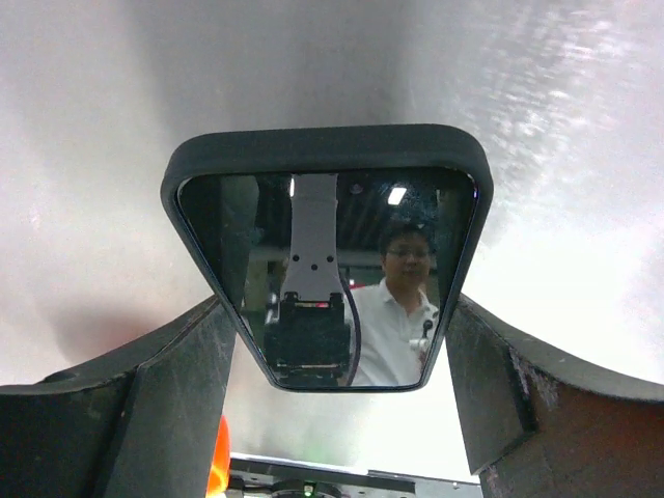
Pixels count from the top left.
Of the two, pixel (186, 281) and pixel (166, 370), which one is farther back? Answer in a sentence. Of pixel (186, 281) and pixel (166, 370), the more remote from the camera is pixel (186, 281).
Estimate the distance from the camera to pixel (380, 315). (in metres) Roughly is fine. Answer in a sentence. From the viewpoint of this photo, pixel (380, 315) is 0.13 meters away.
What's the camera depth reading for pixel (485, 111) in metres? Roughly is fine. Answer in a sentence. From the look of it, pixel (485, 111) is 0.13 meters from the camera.
